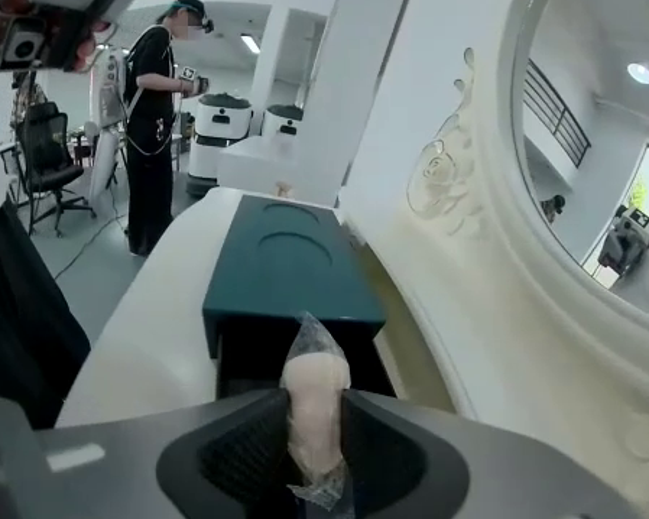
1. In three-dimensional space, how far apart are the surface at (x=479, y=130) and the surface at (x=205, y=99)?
roughly 239.5 centimeters
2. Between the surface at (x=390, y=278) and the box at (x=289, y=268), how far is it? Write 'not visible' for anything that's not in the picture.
roughly 11.2 centimeters
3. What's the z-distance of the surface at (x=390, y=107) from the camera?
roughly 68.7 centimeters
